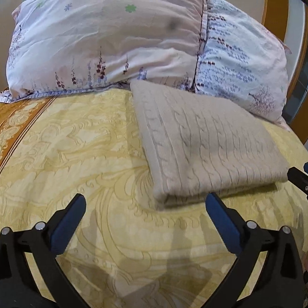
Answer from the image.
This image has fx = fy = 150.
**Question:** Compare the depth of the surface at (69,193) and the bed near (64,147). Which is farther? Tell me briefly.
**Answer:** Probably the bed near (64,147).

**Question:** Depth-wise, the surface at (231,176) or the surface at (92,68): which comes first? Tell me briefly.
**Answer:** That would be the surface at (231,176).

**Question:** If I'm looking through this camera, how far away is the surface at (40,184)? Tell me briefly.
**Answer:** The depth is 130 mm.

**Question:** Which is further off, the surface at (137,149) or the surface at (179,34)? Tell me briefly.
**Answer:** The surface at (179,34) is further.

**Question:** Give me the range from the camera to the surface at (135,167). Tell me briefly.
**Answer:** It's about 174 mm away.

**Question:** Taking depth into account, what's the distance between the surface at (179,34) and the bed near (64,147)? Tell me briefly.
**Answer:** I'd say 347 mm.

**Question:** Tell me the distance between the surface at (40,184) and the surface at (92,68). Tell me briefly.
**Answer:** Just about 249 mm.

